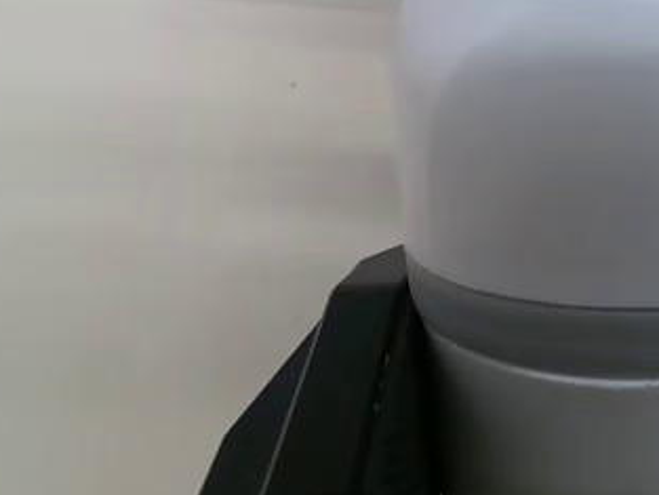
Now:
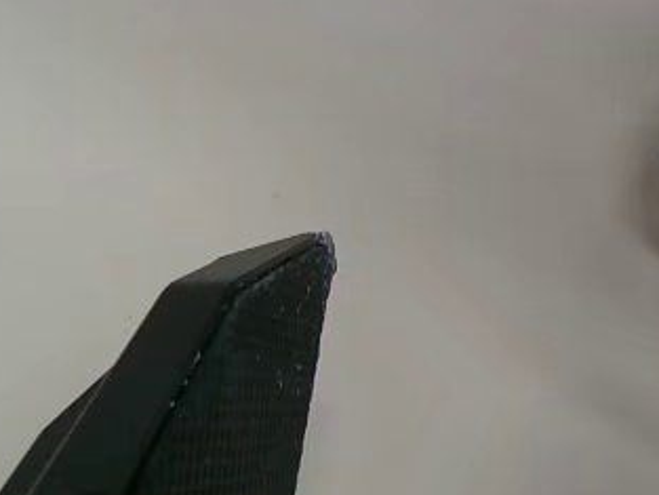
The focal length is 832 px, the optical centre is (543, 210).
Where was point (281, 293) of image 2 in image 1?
on the gripper
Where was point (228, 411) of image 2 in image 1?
on the gripper
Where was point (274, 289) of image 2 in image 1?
on the gripper
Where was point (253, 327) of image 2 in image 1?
on the gripper
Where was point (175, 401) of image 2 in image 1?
on the gripper
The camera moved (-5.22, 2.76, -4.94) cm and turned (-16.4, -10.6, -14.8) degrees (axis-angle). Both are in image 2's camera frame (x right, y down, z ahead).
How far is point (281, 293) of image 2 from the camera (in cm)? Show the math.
Same point in image 1: it moves with the camera, so can't triangulate
Estimated depth ≈ 8.2 cm
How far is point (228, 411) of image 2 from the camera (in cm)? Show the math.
Same point in image 1: it moves with the camera, so can't triangulate
Estimated depth ≈ 7.0 cm
